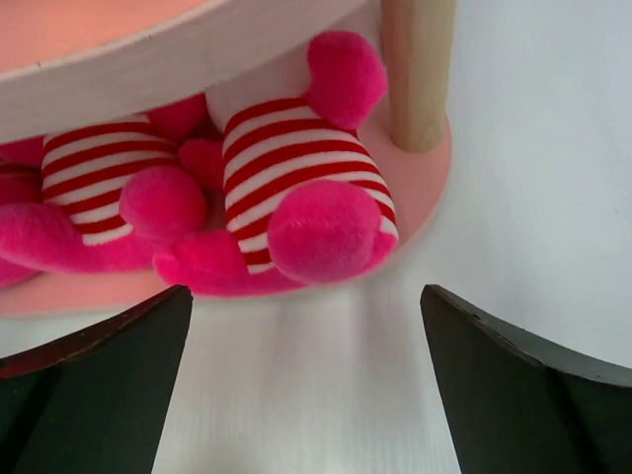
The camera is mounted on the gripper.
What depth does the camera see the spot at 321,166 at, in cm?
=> 15.4cm
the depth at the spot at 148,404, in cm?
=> 11.0cm
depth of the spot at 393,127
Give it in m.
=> 0.224m
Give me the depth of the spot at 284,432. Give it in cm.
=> 21.4cm
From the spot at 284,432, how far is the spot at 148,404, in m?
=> 0.123m
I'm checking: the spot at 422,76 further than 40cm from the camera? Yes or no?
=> No
